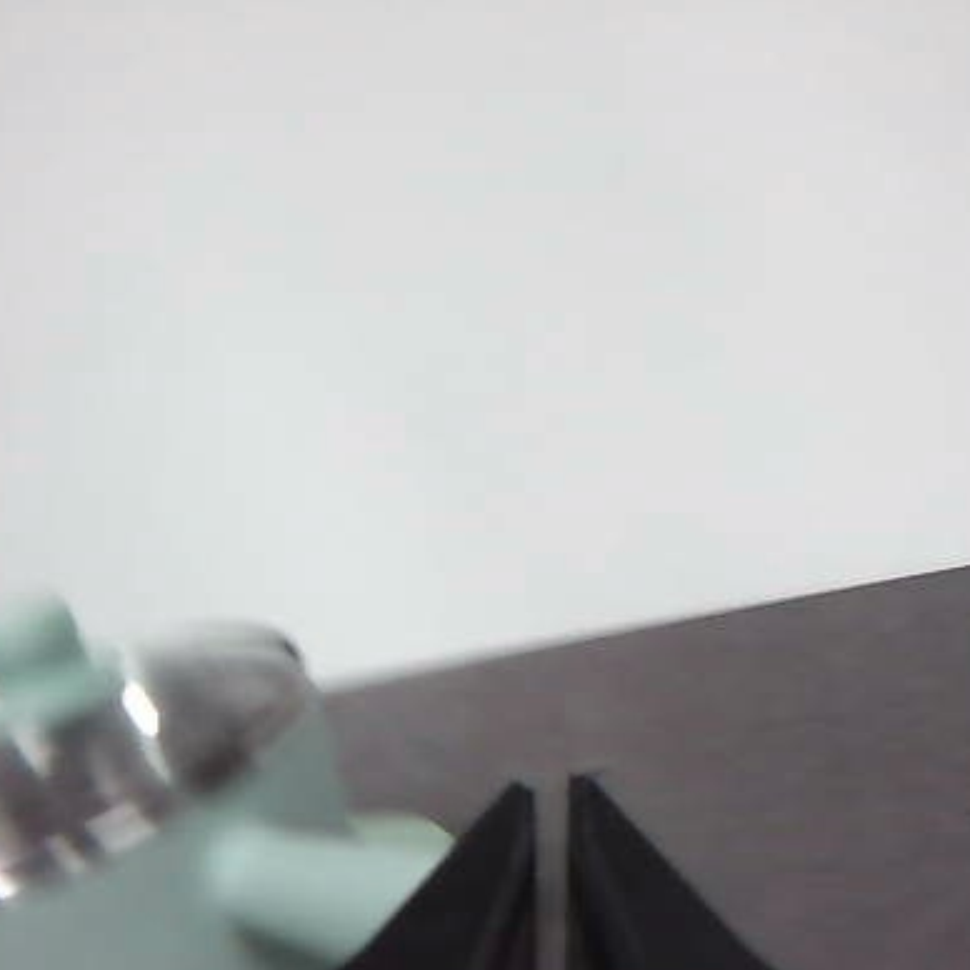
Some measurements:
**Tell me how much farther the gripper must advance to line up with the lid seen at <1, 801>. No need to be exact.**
Approx. 0.16 m.

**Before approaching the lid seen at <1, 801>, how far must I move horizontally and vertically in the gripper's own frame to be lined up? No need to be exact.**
Left: 0.15 m, down: 0.10 m.

